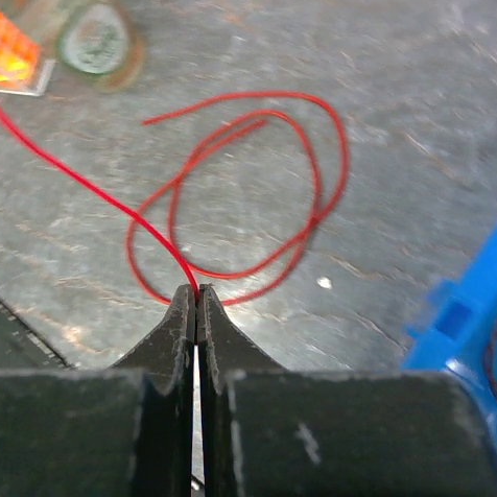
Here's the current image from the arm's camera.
What distance lies between the blue bin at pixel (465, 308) and the tips of the gripper (centimetres)? Write numbers in words.
nine centimetres
